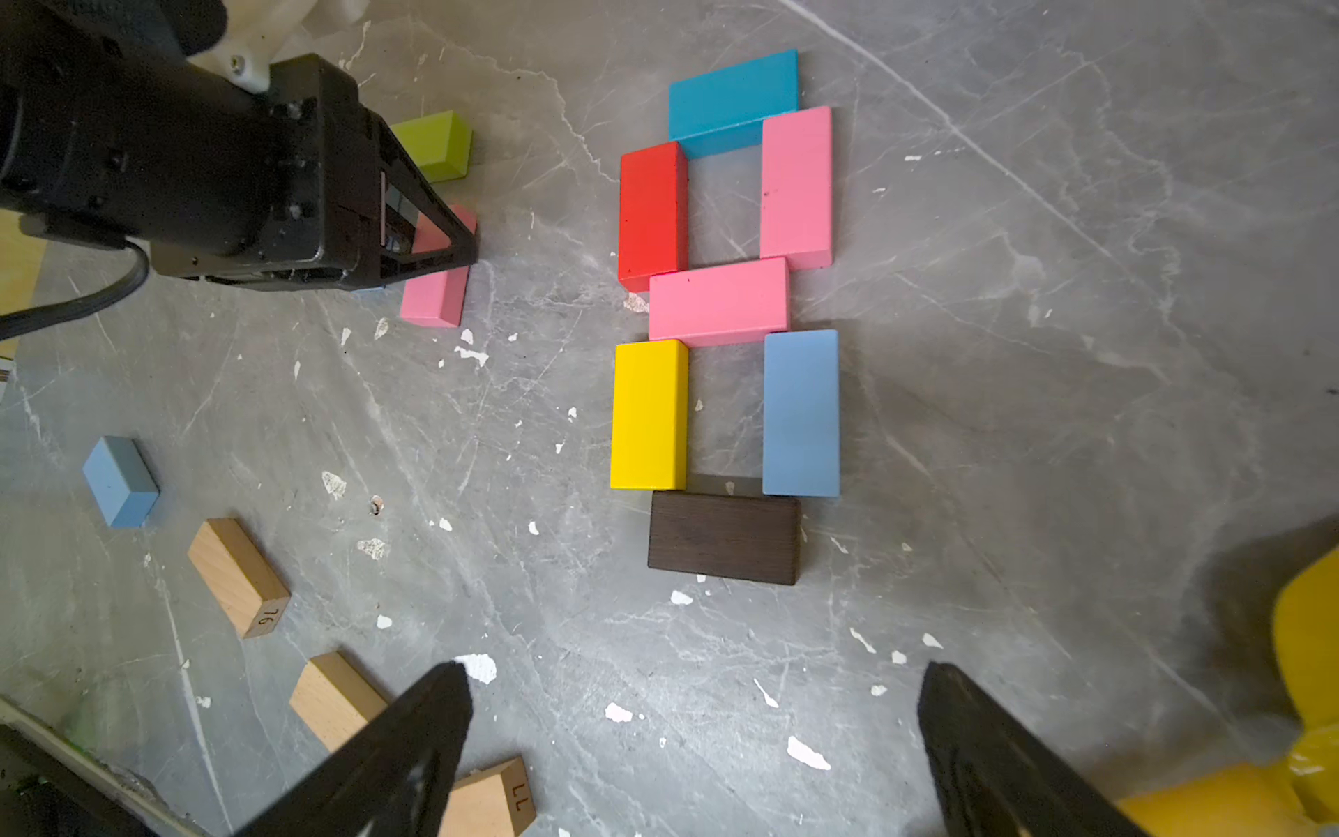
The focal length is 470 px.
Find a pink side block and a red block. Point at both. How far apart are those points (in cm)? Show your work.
Pink side block: pixel (797, 134), depth ≈ 19.8 cm
Red block: pixel (653, 169), depth ≈ 21.7 cm
Offset across the image ≈ 6.2 cm
Depth offset = 21.7 − 19.8 = 1.9 cm
Total distance = √(offset across the image² + depth offset²) = √(6.2² + 1.9²) = 6.5 cm
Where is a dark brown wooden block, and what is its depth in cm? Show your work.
Position in the image: (713, 536)
Edge pixels: (650, 533), (798, 541)
Apparent size = √((798 − 650)² + (541 − 533)²) = 148 px
True size ≈ 5.8 cm
Depth = focal length × true size / apparent size = 470 × 5.8 / 148 = 18.4 cm
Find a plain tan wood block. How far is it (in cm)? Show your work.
Position in the image: (239, 577)
Edge pixels: (205, 522), (273, 628)
Apparent size = √((273 − 205)² + (628 − 522)²) = 126 px
True size ≈ 7.5 cm
Depth = focal length × true size / apparent size = 470 × 7.5 / 126 = 28.0 cm
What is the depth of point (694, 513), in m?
0.19
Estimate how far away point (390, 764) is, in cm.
7.3
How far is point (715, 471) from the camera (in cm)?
20.3
